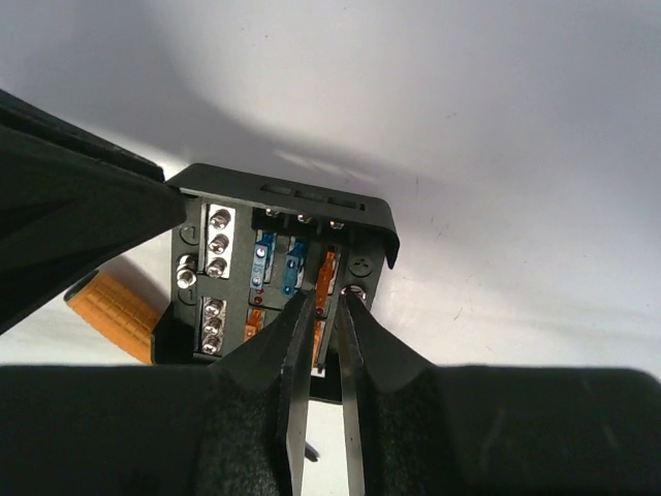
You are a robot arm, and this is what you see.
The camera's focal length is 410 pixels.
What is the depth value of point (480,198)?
It's roughly 17 centimeters from the lens.

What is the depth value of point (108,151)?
It's roughly 13 centimeters from the lens.

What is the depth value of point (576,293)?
It's roughly 18 centimeters from the lens.

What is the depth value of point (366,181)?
It's roughly 17 centimeters from the lens.

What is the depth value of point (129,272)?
It's roughly 20 centimeters from the lens.

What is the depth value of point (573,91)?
It's roughly 15 centimeters from the lens.

